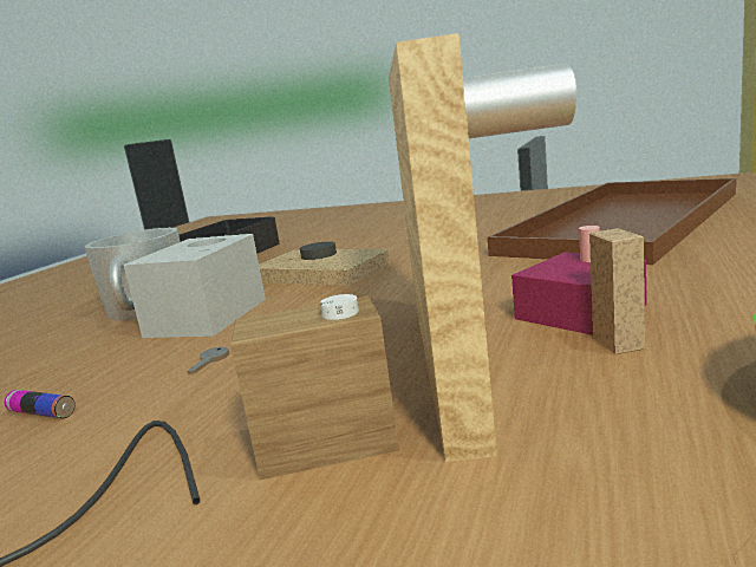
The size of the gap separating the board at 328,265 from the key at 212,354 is 166 mm.
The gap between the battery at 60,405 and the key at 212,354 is 71 mm.
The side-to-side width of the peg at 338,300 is 17 mm.
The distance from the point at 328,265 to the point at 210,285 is 149 mm.
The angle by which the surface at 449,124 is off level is 90°.
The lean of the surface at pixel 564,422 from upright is 90°.
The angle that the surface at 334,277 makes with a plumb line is 0°.
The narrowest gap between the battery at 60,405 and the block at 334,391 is 147 mm.
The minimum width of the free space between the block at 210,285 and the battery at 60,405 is 120 mm.
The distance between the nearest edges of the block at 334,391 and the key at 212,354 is 126 mm.
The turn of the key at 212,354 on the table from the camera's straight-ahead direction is 31°.
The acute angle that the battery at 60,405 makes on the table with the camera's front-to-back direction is 63°.
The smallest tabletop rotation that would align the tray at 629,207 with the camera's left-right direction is 50°.
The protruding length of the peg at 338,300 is 6 mm.
